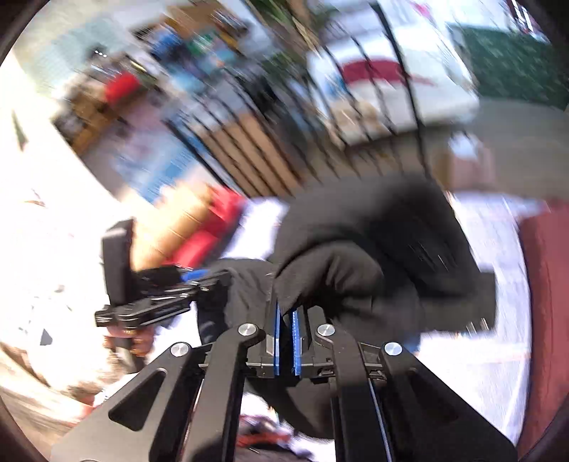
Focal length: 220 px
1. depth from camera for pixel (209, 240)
Approx. 72.2 centimetres
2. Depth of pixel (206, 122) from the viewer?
Approx. 119.4 centimetres
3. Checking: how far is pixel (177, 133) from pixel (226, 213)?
Approx. 90.7 centimetres
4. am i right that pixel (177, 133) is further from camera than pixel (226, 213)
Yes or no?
Yes
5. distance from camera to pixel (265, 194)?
Approx. 150.7 centimetres
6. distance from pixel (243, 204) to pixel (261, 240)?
Approx. 21.5 centimetres
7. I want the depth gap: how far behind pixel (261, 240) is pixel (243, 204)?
Approx. 15.0 centimetres
